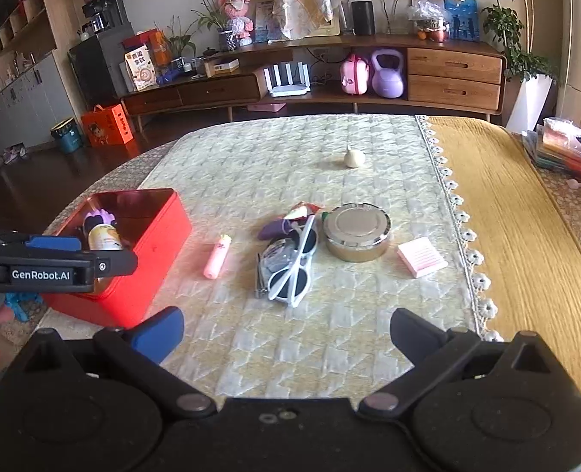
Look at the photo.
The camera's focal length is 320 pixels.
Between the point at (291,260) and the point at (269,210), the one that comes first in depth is the point at (291,260).
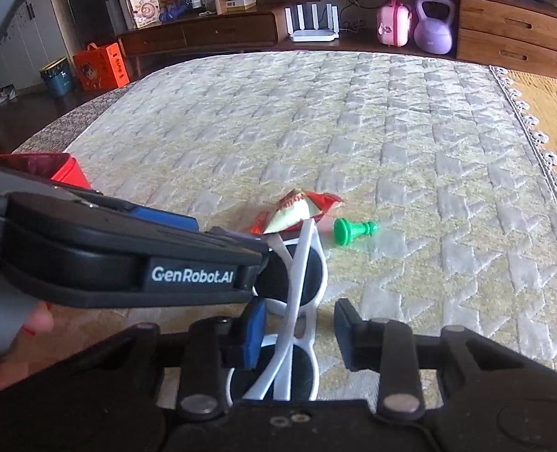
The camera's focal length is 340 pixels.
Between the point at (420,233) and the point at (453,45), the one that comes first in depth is the point at (420,233).
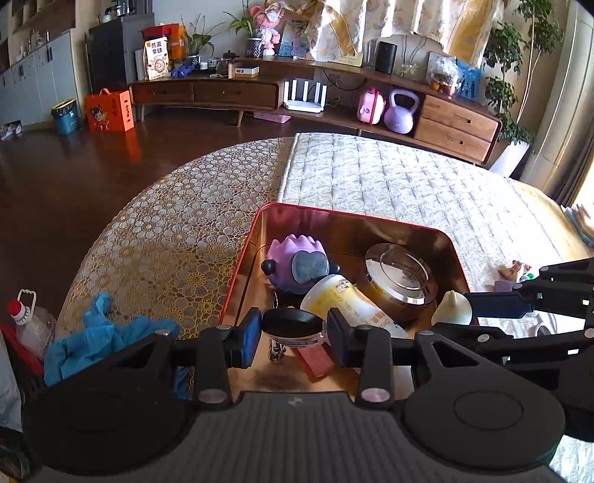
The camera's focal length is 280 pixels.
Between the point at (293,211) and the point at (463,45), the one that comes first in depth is the point at (293,211).
